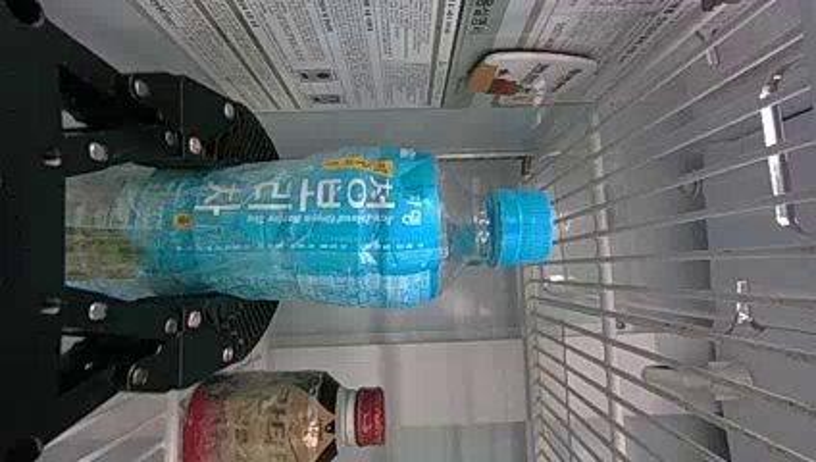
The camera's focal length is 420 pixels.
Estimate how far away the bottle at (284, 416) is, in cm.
26.5
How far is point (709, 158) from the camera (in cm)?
44.1
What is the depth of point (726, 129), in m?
0.382
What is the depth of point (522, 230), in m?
0.128
